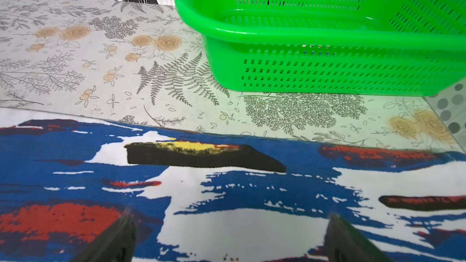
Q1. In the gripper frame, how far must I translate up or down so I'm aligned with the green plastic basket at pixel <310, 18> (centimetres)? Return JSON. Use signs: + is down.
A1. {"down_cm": -6.9}

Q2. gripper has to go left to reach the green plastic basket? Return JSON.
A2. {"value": false}

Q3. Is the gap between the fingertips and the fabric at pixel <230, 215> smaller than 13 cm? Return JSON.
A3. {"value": true}

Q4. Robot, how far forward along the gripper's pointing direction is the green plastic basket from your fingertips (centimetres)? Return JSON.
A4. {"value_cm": 34.1}

